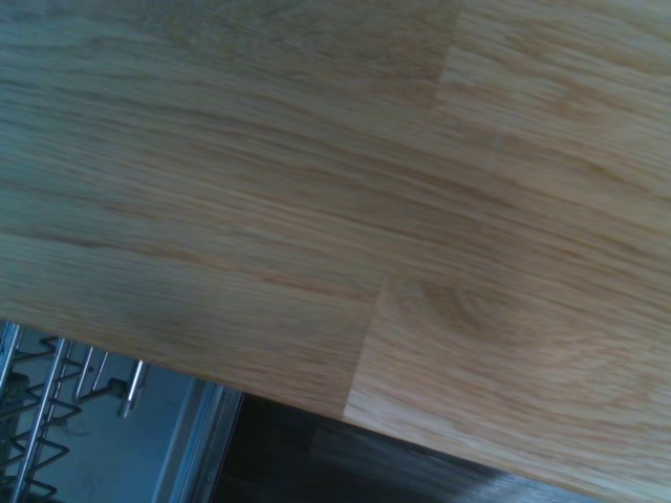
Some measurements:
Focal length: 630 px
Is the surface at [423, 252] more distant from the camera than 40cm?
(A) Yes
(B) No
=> B
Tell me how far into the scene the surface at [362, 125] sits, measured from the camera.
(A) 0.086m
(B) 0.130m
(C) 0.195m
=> C
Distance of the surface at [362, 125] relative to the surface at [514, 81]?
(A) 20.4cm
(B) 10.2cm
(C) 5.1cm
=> C
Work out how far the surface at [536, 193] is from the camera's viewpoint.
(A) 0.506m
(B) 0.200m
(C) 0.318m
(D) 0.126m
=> B
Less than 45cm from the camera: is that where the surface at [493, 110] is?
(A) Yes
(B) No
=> A
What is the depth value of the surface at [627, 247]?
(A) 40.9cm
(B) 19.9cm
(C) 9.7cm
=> B
